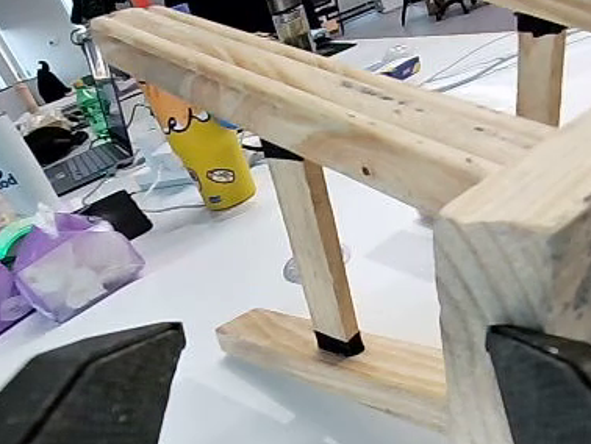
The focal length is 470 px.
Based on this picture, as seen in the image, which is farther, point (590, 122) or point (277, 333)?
point (277, 333)

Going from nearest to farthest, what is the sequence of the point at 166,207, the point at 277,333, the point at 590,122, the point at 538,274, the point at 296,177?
the point at 538,274 → the point at 590,122 → the point at 296,177 → the point at 277,333 → the point at 166,207

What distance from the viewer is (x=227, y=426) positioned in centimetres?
26.0

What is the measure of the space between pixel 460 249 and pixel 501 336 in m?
0.018

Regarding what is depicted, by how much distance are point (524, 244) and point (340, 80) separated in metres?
0.105

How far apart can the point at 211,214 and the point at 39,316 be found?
21.9 centimetres

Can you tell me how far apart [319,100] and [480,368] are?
0.316ft

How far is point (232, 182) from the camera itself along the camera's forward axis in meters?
0.605

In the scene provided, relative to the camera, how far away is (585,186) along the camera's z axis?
0.084 metres

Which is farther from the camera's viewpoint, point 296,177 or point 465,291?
point 296,177

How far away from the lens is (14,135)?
0.878 meters

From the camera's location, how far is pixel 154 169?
77.2 cm

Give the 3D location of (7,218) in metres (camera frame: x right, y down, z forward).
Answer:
(-0.539, -0.001, 0.947)

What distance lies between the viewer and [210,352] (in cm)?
33.2

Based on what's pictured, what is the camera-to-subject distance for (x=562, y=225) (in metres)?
0.076

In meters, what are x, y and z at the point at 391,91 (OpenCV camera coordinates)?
(0.031, -0.041, 0.160)

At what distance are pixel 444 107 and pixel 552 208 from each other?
7.4 cm

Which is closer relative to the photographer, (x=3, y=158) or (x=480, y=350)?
(x=480, y=350)

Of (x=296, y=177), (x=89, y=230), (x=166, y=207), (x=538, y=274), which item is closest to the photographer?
(x=538, y=274)

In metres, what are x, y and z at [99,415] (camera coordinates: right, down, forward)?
(-0.028, 0.028, 0.067)

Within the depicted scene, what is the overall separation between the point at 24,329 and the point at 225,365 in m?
0.270

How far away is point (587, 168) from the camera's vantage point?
8.8 centimetres

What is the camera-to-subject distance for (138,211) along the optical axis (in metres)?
0.721
